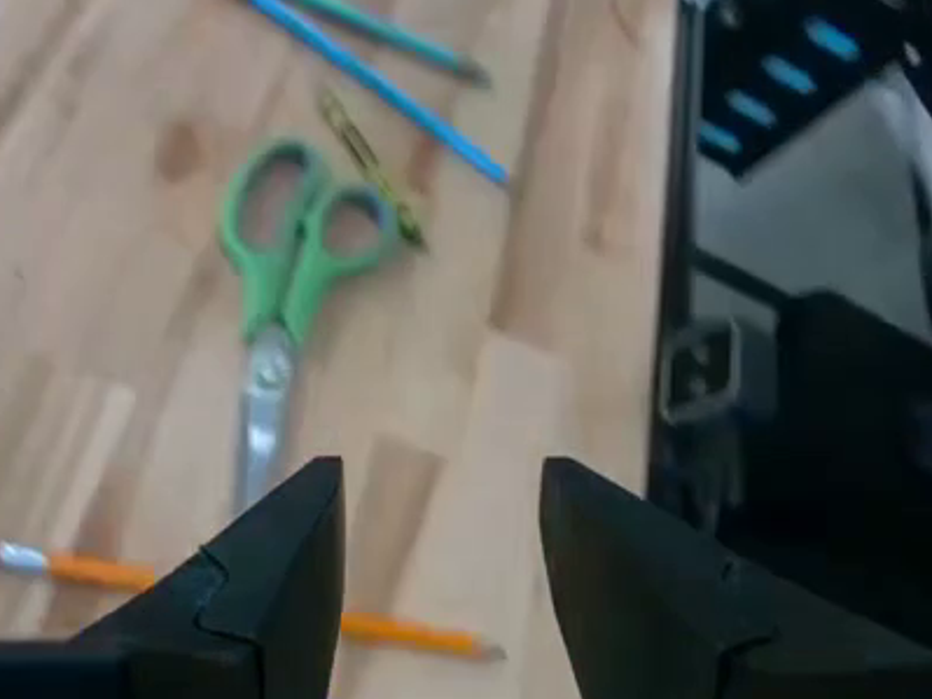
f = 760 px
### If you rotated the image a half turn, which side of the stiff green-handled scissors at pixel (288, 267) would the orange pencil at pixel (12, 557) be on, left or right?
right

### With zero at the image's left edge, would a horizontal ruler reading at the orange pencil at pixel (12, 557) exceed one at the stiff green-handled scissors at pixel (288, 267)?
no

